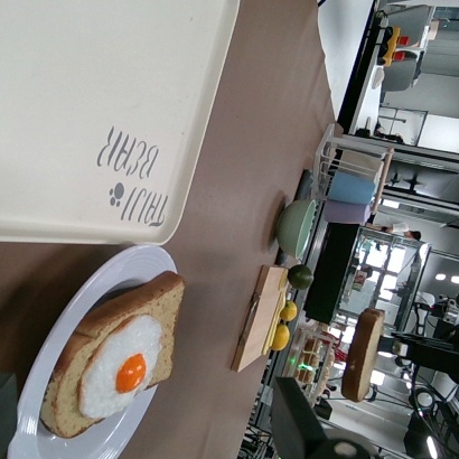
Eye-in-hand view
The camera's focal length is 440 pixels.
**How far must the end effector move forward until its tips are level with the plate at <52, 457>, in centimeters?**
15.0 cm

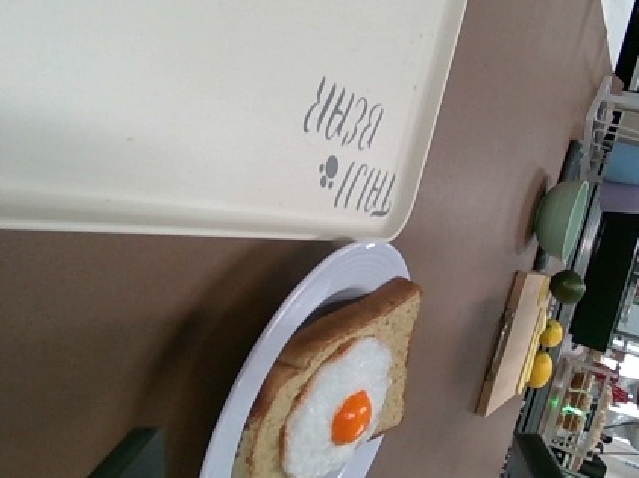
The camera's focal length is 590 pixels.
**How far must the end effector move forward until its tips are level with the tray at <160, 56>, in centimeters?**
5.6 cm

